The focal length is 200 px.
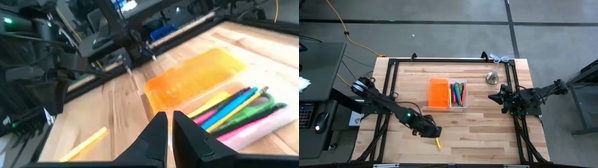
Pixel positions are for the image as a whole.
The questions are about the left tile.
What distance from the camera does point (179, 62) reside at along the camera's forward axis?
638 millimetres

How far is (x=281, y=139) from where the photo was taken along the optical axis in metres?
0.276

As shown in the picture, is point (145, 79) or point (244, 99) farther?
point (145, 79)

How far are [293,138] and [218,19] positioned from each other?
1.985 feet

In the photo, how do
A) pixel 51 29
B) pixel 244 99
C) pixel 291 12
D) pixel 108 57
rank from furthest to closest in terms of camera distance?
1. pixel 291 12
2. pixel 108 57
3. pixel 51 29
4. pixel 244 99

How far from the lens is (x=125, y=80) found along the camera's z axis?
2.320ft

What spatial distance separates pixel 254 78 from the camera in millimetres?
380

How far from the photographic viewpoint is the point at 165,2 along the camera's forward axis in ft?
3.426

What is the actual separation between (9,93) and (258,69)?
9.740ft

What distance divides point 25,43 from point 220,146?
43.0cm

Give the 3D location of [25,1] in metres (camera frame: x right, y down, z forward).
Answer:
(-0.255, -0.170, 0.399)

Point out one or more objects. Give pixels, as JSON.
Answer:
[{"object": "clear tray", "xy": [291, 115]}]

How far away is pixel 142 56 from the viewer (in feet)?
2.508

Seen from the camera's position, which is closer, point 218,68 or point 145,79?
point 218,68

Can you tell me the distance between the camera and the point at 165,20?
4235mm

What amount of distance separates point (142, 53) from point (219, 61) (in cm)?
34.7

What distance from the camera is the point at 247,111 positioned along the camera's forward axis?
317mm

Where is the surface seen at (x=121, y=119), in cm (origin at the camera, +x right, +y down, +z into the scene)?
(-7.2, 9.0, 50.4)
